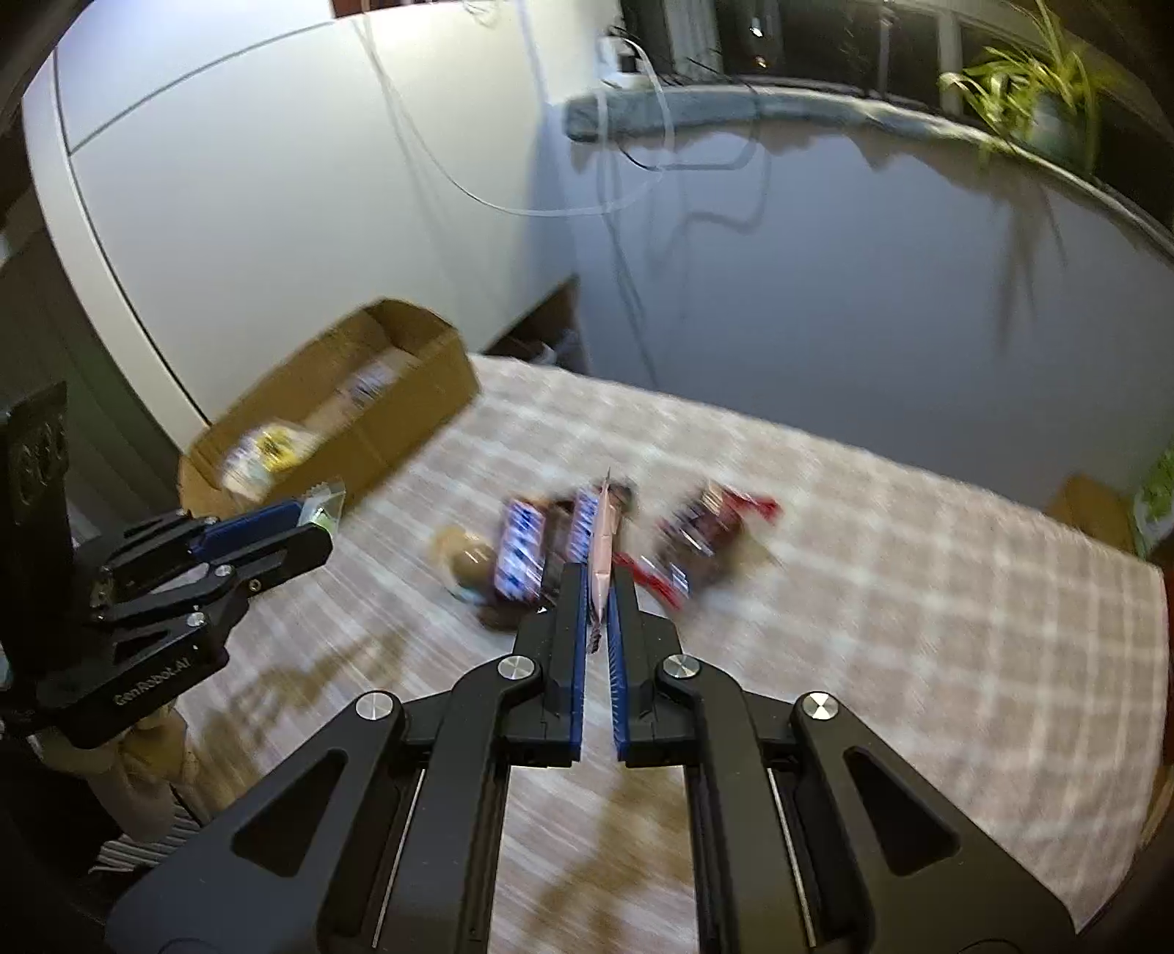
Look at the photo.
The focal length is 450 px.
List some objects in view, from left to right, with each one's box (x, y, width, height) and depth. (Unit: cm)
- brown cardboard box: [178, 300, 300, 217], 31.2 cm
- red candy package: [615, 481, 166, 127], 20.6 cm

